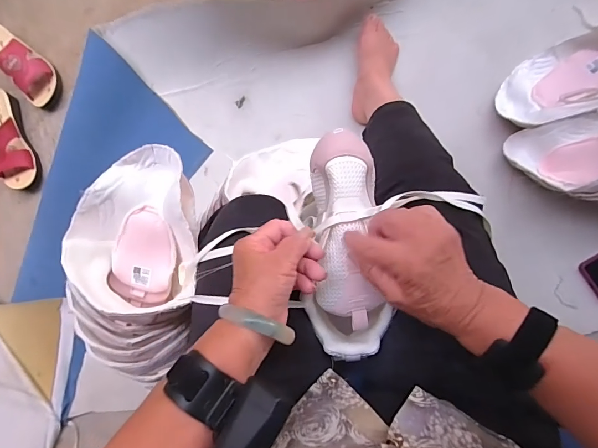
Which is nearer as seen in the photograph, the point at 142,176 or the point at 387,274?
the point at 387,274

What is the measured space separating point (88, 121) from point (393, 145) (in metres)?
0.580

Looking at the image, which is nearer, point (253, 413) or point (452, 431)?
point (253, 413)

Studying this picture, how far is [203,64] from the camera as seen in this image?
0.769 m

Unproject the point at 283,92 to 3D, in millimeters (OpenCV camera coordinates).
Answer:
(-32, -268, 758)

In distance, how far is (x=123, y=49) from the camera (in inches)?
30.09

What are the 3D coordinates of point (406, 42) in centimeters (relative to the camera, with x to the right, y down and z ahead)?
(20.9, -35.3, 73.4)

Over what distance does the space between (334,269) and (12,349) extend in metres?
0.760

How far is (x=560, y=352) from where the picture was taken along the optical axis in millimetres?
270

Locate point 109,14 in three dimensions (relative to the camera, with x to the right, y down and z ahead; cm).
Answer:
(-41.2, -45.6, 79.7)

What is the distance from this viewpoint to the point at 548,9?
2.257ft

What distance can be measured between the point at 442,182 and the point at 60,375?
0.829 m

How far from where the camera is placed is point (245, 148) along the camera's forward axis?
774 mm

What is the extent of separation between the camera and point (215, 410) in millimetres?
265

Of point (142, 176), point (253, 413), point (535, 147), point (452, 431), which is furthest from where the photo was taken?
point (535, 147)

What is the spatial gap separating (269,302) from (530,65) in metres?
0.697

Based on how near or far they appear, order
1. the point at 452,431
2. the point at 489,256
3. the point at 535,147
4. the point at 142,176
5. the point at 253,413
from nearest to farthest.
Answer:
the point at 253,413
the point at 452,431
the point at 489,256
the point at 142,176
the point at 535,147

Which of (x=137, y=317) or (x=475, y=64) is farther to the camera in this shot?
(x=475, y=64)

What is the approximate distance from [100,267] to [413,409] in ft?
1.283

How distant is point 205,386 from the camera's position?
0.264m

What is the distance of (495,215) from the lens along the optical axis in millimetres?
747

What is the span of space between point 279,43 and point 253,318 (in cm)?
63.5

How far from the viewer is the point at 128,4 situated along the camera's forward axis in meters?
0.800
